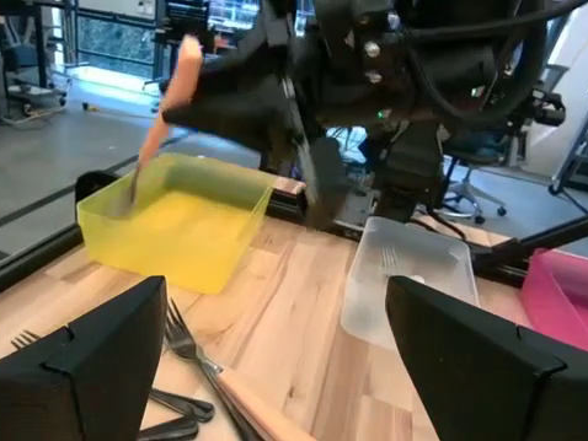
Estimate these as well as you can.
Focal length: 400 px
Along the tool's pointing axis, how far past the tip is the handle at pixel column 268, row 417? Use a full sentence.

The approach-axis offset between the TCP and the handle at pixel column 268, row 417 is 13.9 centimeters.

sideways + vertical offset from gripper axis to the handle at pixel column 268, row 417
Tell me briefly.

Move 1.0 centimeters to the right and 18.7 centimeters down.

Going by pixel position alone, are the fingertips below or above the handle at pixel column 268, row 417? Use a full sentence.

The fingertips appear above the handle at pixel column 268, row 417 in the photo.

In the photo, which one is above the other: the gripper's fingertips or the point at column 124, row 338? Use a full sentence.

In the photo, the gripper's fingertips are above the point at column 124, row 338.

